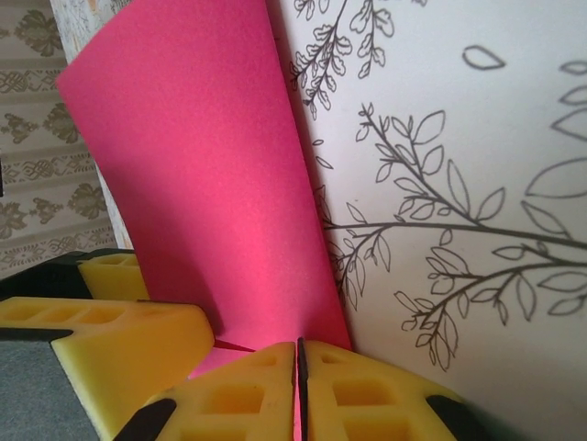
Distance (the surface at (404,227), the surface at (105,273)) = 12.7 centimetres
the surface at (304,314) depth estimate = 9.2 centimetres
estimated depth of the surface at (140,155) = 11.6 centimetres
the surface at (105,273) depth from viewpoint = 14.4 centimetres
viewer distance to the surface at (50,27) = 58.2 centimetres
depth to the surface at (409,368) = 7.1 centimetres
